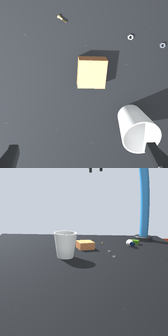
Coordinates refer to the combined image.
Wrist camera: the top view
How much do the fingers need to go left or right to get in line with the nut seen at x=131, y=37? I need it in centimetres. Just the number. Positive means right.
12.0
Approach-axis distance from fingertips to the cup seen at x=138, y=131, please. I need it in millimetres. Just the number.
266
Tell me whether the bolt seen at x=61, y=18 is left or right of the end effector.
left
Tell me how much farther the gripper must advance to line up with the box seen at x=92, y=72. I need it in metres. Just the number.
0.271
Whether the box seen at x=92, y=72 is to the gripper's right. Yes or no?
yes
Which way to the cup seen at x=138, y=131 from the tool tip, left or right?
right
